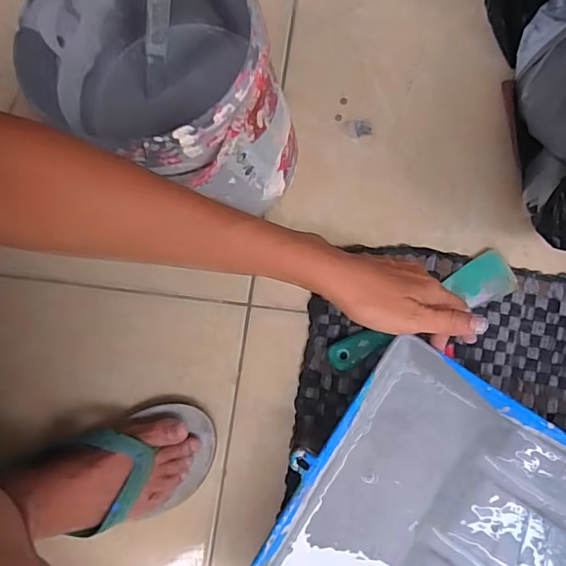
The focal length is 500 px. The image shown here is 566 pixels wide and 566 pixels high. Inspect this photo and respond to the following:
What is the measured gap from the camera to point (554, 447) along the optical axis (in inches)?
16.08

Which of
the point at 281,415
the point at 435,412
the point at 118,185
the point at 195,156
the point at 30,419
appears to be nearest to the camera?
the point at 118,185

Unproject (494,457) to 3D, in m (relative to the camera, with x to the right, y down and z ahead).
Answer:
(0.198, 0.163, 0.430)

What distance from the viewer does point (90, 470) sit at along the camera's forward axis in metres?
0.481

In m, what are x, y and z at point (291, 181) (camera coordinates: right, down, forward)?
(0.015, -0.106, 0.554)

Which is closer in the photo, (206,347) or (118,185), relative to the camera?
(118,185)

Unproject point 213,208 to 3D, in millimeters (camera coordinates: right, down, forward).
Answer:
(-40, -46, 337)

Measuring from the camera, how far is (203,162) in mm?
418

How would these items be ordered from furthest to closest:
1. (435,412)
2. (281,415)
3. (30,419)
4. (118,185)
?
(30,419)
(281,415)
(435,412)
(118,185)

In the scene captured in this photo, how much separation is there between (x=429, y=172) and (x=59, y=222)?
36.3cm

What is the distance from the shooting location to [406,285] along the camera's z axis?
1.151 feet

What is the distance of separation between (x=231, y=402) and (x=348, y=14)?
0.446 m

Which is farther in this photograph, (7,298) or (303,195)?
(7,298)

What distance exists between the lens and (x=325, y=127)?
22.24 inches

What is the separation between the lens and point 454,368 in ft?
1.372

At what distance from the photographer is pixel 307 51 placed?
0.585 meters

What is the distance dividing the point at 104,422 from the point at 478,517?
378mm

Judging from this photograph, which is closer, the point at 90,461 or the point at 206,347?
the point at 90,461

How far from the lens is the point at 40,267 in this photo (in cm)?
60.0

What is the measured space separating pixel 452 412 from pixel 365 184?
25.6 centimetres

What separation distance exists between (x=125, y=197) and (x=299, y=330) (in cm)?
25.2

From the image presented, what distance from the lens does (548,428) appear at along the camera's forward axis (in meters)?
0.388

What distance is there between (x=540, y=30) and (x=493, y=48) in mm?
50
